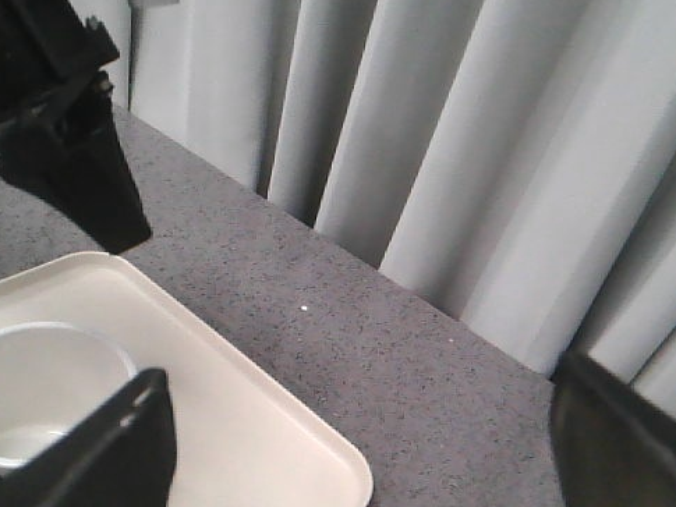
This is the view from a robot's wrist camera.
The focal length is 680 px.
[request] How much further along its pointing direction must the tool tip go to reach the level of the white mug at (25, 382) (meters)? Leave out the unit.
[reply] 0.241
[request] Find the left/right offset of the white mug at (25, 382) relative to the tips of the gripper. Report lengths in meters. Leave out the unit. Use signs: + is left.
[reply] 0.196
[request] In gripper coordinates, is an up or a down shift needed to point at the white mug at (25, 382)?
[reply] down
